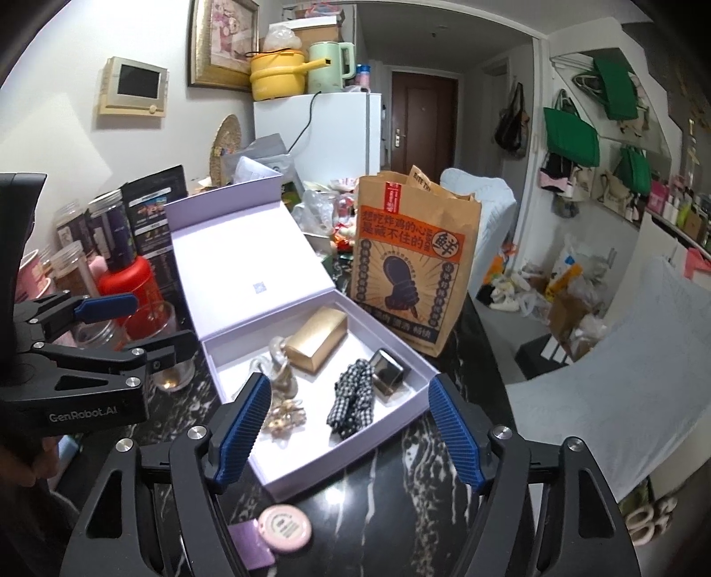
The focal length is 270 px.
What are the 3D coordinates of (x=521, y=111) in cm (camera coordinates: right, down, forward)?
(128.6, -144.1, 137.0)

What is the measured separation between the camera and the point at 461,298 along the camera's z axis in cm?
33.0

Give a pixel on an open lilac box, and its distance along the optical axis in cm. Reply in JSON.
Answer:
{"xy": [413, 402], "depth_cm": 27.5}

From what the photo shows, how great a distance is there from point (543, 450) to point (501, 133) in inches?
91.66

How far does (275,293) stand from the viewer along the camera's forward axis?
0.39 m

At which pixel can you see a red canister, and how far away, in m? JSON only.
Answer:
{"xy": [129, 284], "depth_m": 0.301}

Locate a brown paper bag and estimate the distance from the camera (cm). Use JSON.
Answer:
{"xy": [413, 266], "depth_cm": 33.9}

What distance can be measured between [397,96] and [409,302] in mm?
3761

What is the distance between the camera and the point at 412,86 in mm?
2732

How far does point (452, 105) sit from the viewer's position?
2.79m

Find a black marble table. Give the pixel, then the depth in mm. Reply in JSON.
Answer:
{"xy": [400, 471], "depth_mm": 249}

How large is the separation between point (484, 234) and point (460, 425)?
553 millimetres

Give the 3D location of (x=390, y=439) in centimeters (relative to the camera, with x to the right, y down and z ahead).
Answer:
(4.6, 15.6, 28.2)

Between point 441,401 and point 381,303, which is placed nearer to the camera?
point 441,401

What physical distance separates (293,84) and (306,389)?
41.36 inches

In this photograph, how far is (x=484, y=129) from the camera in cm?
219.8

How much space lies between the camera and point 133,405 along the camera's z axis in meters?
0.08

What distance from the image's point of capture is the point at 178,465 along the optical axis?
57 millimetres

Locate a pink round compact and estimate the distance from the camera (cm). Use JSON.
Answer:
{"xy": [285, 528], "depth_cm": 17.4}

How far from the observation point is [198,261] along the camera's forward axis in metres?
0.38

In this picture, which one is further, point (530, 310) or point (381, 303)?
point (530, 310)

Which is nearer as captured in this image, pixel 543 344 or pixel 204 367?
pixel 204 367
